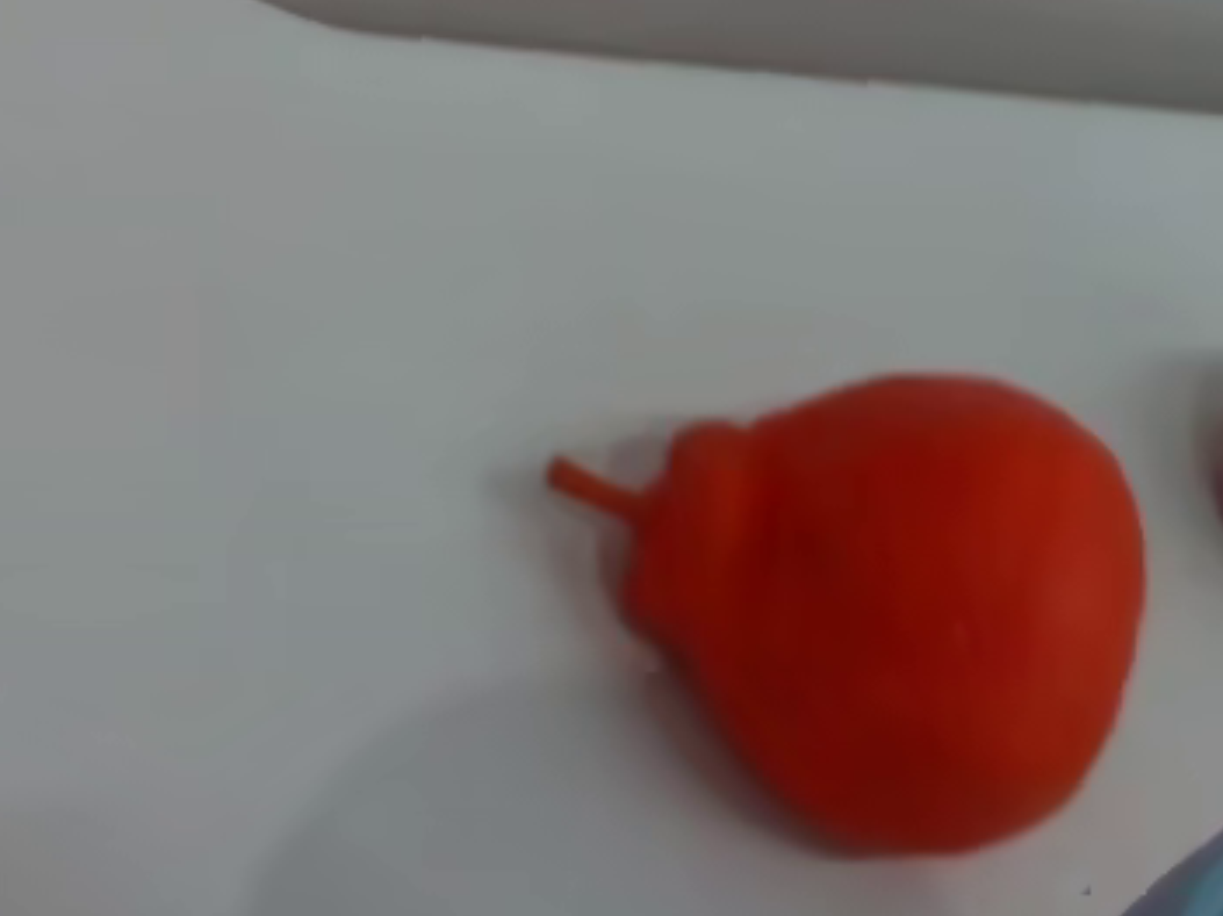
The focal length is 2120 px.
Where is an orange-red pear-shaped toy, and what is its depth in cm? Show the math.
Position in the image: (890, 569)
Edges: (685, 674), (1140, 558)
Span in pixels = √((1140 − 685)² + (674 − 558)²) = 470 px
Actual span ≈ 7.8 cm
Distance = focal length × actual span ÷ span in pixels = 2120 × 7.8 ÷ 470 = 35.2 cm
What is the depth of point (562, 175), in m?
0.43
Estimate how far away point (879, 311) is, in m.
0.45
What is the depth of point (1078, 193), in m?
0.49
